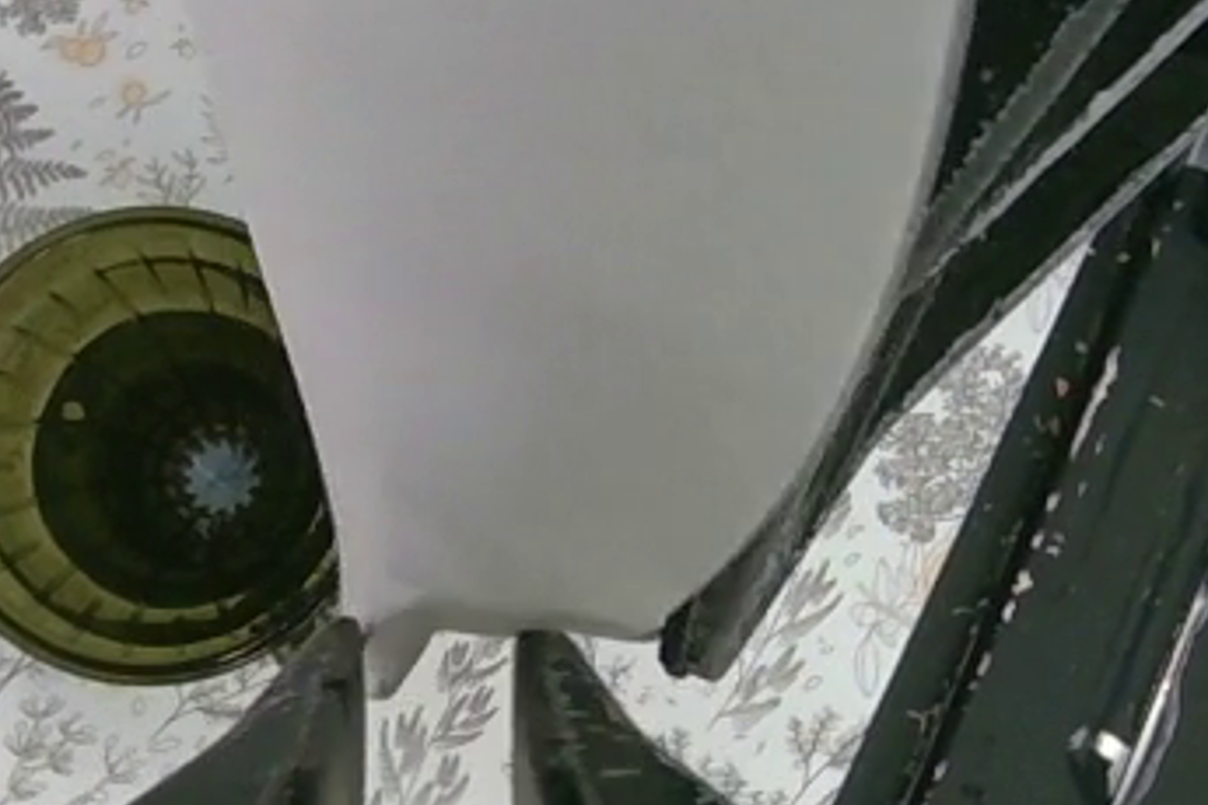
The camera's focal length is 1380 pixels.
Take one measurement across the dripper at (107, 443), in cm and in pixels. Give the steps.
Actual size ≈ 10.3 cm
Endpoints: (52, 233), (171, 683)
Size in the image = √((171 − 52)² + (683 − 233)²) = 465 px
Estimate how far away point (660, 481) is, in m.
0.118
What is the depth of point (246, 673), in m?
0.127
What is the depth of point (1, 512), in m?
0.317
